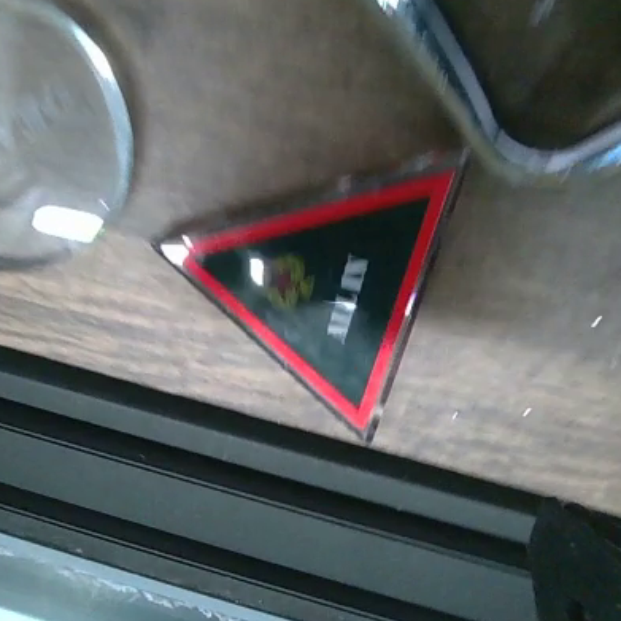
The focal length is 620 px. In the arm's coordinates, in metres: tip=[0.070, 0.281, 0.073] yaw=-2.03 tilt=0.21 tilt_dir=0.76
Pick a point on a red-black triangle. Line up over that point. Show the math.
Red-black triangle: pixel (321, 280)
Spot straight below the gripper: (305, 387)
Offset right in the picture ≈ 0.004 m
Offset up in the picture ≈ 0.026 m
Picture right, in the arm's axes = (cos(yaw), sin(yaw)) = (cos(-2.03), sin(-2.03)) = (-0.443, -0.896)
Picture up, in the arm's axes = (-sin(yaw), cos(yaw)) = (0.896, -0.443)
Move = offset right × picture right + offset up × picture up = 0.004 × (-0.443, -0.896) + 0.026 × (0.896, -0.443) = (0.022, -0.015) m
Goal = tip + move = (0.070, 0.281) + (0.022, -0.015) = (0.092, 0.266) m
Distance to move = √(0.022² + (-0.015)²) = 0.027 m
Lined up before the move (within 0.02 m)? 0.027 ≥ 0.02, so no
